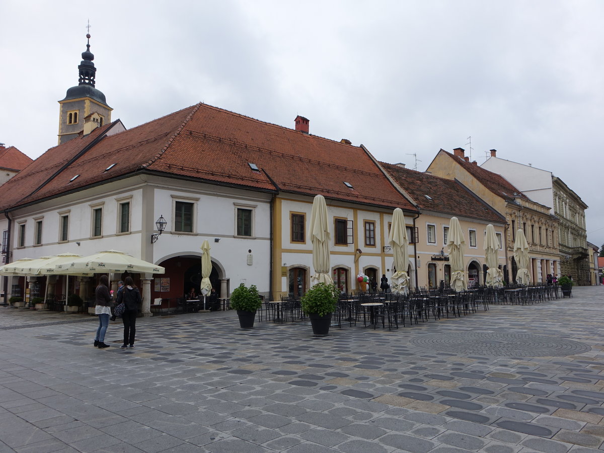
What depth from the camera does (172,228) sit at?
2031 cm

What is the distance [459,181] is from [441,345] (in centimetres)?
3588

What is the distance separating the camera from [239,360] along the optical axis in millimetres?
8664

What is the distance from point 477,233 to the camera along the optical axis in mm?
37875

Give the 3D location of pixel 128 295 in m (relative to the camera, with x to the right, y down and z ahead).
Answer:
(-4.03, 1.60, 10.56)

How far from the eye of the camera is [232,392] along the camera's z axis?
6.27 meters

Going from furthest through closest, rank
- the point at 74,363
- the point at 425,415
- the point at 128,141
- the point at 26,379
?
the point at 128,141
the point at 74,363
the point at 26,379
the point at 425,415

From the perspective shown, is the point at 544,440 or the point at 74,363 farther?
the point at 74,363

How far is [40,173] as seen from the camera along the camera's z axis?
31.5 m

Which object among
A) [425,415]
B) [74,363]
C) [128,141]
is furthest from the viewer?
[128,141]

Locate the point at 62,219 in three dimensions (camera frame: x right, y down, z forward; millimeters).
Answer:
(-13260, -376, 25109)

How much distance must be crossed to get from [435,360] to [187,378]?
440 cm

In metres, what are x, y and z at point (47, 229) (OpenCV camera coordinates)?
(-14.75, 0.19, 26.28)

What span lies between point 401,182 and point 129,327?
1082 inches

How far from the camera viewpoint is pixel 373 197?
29672mm

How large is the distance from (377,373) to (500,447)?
325cm

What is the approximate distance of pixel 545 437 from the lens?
4367 millimetres

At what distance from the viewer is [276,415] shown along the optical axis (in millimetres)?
5203

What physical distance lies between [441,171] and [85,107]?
44717 mm

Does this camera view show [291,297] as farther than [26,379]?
Yes

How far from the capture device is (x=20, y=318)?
19.3 meters

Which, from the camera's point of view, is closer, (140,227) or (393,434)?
(393,434)

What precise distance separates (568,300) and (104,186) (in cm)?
2569
